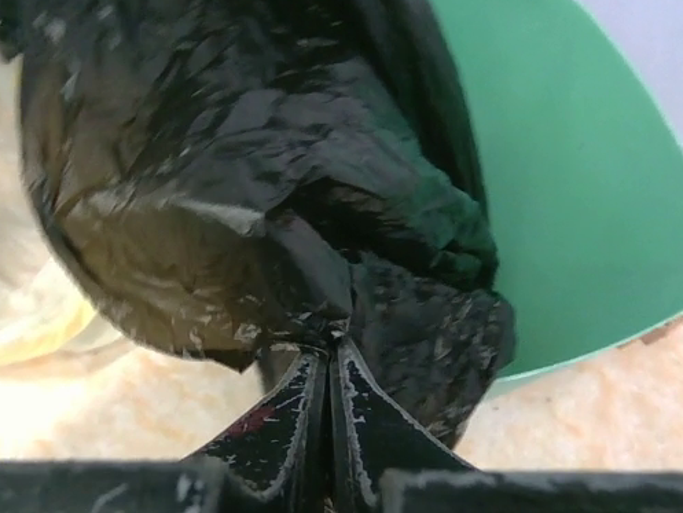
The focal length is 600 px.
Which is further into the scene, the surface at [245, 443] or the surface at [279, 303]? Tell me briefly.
The surface at [279, 303], by depth.
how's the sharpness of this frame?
A bit soft and blurry overall.
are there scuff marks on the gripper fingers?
Yes, the gripper fingers are scuffed along their edges.
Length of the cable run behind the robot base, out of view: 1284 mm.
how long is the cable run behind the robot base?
The cable run is 1284 mm long.
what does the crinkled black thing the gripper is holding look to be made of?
It looks like thin plastic film.
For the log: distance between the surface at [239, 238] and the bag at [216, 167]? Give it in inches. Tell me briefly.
Roughly 1.1 in.
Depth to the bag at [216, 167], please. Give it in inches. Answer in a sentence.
That's 6.2 in.
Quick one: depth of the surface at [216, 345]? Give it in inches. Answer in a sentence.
It's 6.2 in away.
